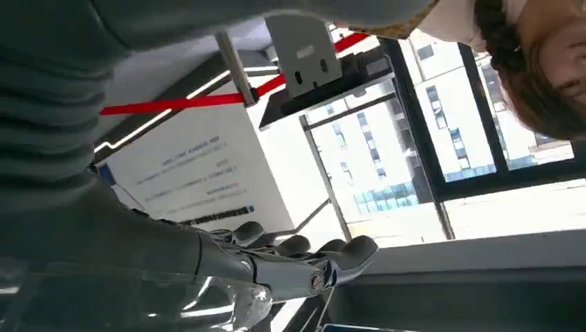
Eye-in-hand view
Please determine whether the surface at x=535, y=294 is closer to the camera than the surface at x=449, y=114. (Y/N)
Y

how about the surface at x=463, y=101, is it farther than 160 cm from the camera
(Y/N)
Y

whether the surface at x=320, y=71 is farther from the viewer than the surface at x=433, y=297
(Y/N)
N

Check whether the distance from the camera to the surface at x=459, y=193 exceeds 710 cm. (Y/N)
N

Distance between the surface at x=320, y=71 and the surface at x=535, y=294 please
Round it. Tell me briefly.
~262 cm

